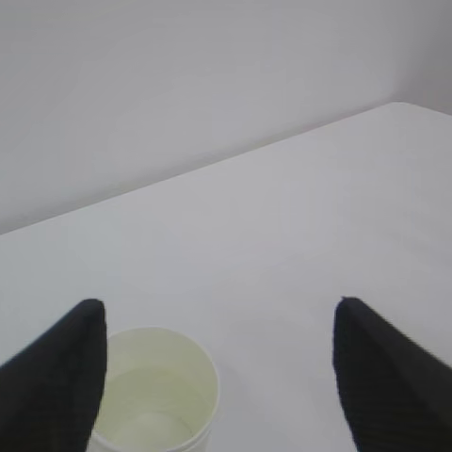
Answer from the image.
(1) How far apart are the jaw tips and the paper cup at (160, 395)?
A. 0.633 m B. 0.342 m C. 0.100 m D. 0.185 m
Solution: D.
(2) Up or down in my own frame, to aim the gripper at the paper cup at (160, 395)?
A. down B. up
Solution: A.
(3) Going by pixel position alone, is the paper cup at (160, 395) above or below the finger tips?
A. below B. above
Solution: A.
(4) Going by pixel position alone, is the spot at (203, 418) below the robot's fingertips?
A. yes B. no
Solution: A.
